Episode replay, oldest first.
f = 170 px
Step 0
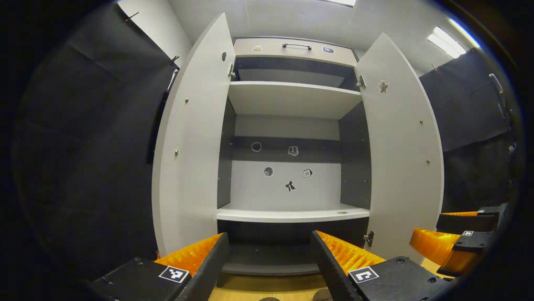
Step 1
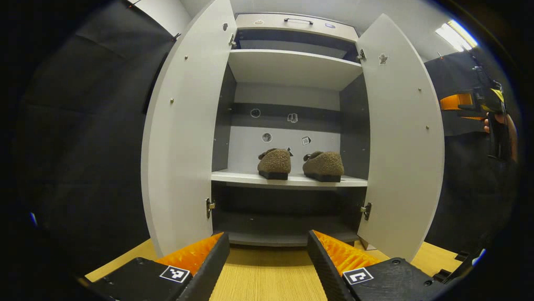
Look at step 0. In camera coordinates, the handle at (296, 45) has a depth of 21 in.
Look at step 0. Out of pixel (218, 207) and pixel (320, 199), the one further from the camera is pixel (320, 199).
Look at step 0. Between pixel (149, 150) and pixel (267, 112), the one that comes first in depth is pixel (149, 150).
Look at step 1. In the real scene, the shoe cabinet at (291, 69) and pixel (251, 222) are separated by 25 in, point to point.
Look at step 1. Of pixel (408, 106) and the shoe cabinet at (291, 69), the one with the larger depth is the shoe cabinet at (291, 69).
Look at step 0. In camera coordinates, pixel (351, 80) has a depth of 22 in.
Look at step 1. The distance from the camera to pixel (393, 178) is 12 in.
